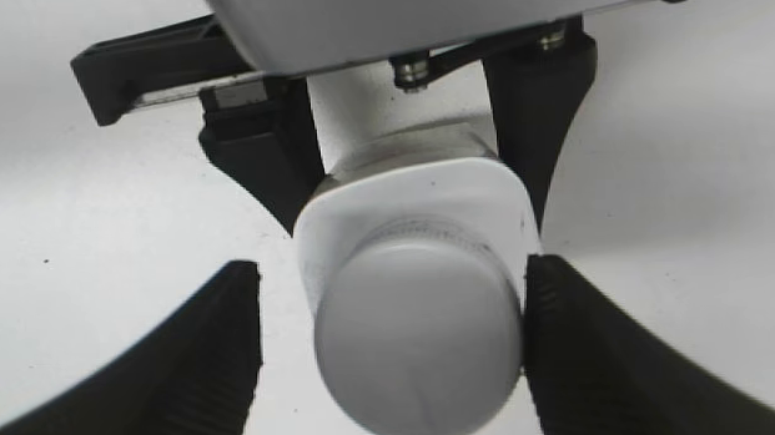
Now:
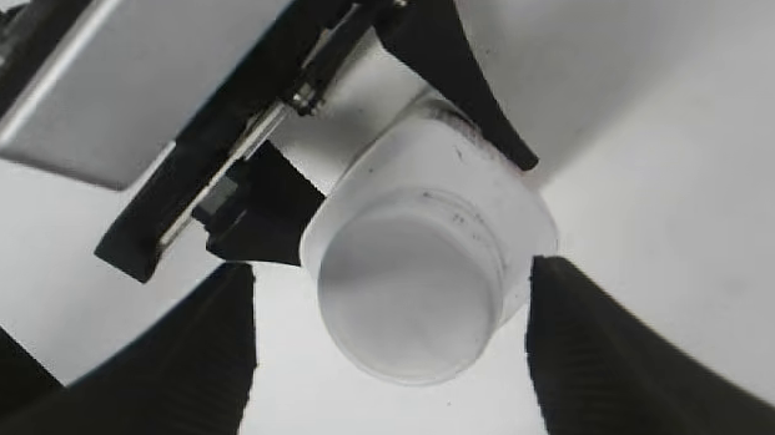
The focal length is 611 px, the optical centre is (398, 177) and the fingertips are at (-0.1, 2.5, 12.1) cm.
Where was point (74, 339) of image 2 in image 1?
out of view
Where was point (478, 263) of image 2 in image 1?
[511, 352]
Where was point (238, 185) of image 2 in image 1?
[268, 98]
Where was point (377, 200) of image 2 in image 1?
[429, 222]
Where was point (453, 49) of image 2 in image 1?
[555, 117]
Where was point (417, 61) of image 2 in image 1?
[519, 106]
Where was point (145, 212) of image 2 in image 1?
[149, 59]
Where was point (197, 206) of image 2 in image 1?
[210, 89]
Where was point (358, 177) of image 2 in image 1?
[414, 182]
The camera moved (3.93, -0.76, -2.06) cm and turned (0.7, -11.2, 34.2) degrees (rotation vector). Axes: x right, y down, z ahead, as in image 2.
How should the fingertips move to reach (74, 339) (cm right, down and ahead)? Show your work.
Match in image 1: out of view, so can't triangulate
Depth by eye ≈ 30.0 cm
Right of the camera = (x − centre x) × depth / focal length = (74 − 398) × 30.0 / 611 = -15.9 cm
Down from the camera = (y − centre y) × depth / focal length = (339 − 177) × 30.0 / 611 = 8.0 cm
Offset = (right, down, depth) − fingertips = (-15.9, 8.0, 30.0) − (-0.1, 2.5, 12.1) = (-15.8, 5.5, 17.9) cm
Would closing now pinch that exact spot? no
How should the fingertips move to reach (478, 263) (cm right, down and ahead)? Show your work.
Match in image 1: (511, 352)
Lens distortion: small
With the camera's turn undone = (511, 352) rotated by (-0.7, 11.2, -34.2) degrees = (724, 235)
Parallax in x = 724 − 478 = 246 px
Pixels from centre = 724 − 398 = 326 px
Depth = (focal length × move right − pixels from centre × move ahead) / parallax = (611 × 3.93 − 326 × (-2.06)) / 246 = (2401.23 − (-671.56)) / 246 = 3072.79 / 246 = 12.5 cm
Right of the camera = (x − centre x) × depth / focal length = (478 − 398) × 12.5 / 611 = 1.6 cm
Down from the camera = (y − centre y) × depth / focal length = (263 − 177) × 12.5 / 611 = 1.8 cm
Offset = (right, down, depth) − fingertips = (1.6, 1.8, 12.5) − (-0.1, 2.5, 12.1) = (1.7, -0.7, 0.4) cm
Would closing now pinch that exact spot? maybe
